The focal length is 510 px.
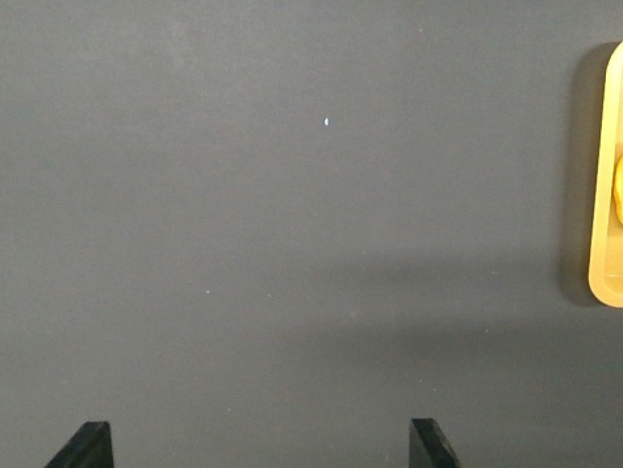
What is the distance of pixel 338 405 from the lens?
1.905 ft

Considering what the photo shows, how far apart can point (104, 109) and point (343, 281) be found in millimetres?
306

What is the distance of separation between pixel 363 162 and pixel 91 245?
1.002 feet

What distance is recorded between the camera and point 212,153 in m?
0.53

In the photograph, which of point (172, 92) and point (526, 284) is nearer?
point (172, 92)

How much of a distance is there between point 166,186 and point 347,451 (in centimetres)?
37.0

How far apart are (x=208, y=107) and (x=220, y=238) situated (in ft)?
0.45

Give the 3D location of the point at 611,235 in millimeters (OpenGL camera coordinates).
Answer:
(310, -3, -534)

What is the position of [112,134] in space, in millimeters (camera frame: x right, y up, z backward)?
(-206, 102, -524)

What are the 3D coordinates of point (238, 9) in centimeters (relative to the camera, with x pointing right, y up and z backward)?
(-7.1, 21.6, -49.9)

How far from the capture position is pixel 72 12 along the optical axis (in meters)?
0.50

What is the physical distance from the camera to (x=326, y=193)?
53.4 cm

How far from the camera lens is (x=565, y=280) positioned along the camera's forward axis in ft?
1.80

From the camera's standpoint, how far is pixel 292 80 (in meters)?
0.51

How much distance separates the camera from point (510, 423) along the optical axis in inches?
22.93

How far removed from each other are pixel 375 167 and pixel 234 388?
0.967ft

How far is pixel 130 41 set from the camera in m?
0.51

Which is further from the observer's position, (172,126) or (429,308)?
(429,308)

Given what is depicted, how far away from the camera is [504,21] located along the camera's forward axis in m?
0.50

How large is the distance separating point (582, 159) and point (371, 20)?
0.25 m

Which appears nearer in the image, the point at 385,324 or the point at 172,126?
the point at 172,126
